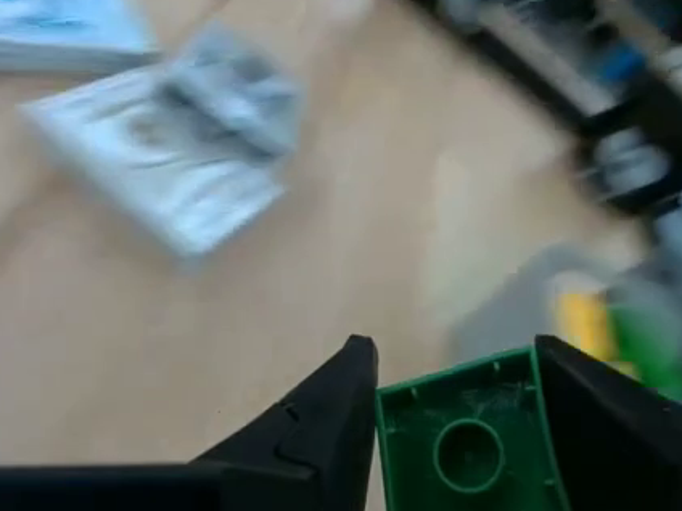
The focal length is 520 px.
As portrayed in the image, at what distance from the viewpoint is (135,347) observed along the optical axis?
214mm

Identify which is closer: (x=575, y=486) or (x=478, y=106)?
(x=575, y=486)

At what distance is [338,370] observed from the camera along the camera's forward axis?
8.7 cm

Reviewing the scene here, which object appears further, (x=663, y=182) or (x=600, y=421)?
(x=663, y=182)

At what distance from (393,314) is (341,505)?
0.750 feet

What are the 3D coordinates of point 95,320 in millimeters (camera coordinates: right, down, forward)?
(-94, 25, 212)

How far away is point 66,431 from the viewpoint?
187 millimetres

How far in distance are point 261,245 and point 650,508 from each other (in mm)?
233

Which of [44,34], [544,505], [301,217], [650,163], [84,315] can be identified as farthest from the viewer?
[650,163]

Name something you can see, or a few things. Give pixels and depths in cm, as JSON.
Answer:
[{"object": "green block", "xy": [475, 453], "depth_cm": 8.9}]

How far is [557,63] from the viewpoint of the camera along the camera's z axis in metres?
0.650

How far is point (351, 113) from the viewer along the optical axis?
1.255 feet

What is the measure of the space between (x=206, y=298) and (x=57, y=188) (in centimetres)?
7.6

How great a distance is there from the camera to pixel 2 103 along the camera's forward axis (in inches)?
9.59

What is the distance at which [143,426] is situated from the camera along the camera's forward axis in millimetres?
200

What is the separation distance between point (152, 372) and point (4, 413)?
4.8 cm

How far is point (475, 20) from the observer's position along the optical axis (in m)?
0.564

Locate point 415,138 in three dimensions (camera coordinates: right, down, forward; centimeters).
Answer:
(6.0, -9.3, 41.2)
